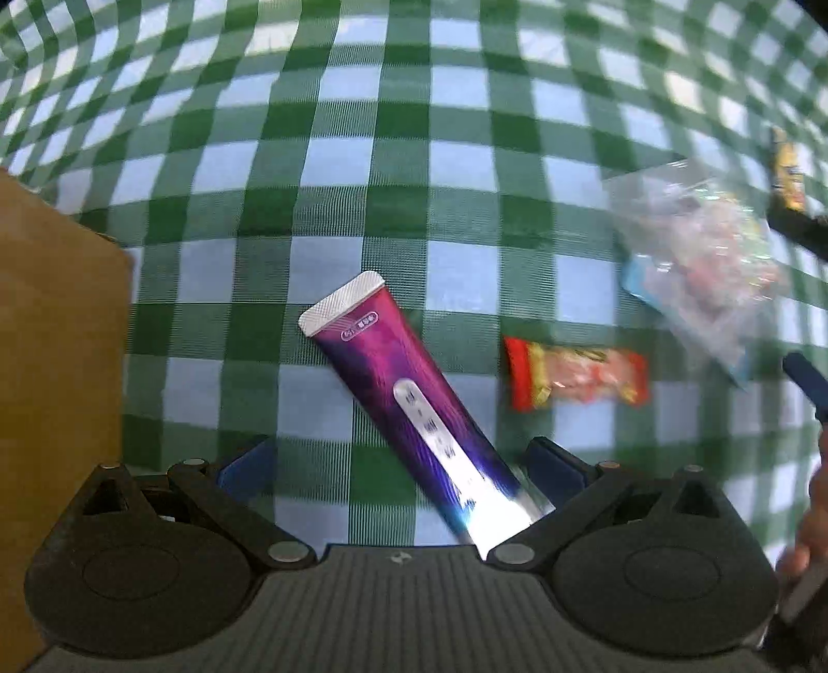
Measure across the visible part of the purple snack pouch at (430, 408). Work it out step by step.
Physical size ~ 3.4 cm
Edge pixels: (386, 440), (454, 392)
Size in pixels = sqrt((454 - 386)**2 + (440 - 392)**2) = 83 px
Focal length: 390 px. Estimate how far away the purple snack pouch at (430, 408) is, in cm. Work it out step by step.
Depth = focal length * physical size / size in pixels = 390 * 3.4 / 83 = 16.0 cm
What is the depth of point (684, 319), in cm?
16.9
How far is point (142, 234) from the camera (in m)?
0.17
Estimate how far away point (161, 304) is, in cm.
16.8
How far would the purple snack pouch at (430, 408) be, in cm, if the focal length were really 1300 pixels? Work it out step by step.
Depth = focal length * physical size / size in pixels = 1300 * 3.4 / 83 = 53.3 cm
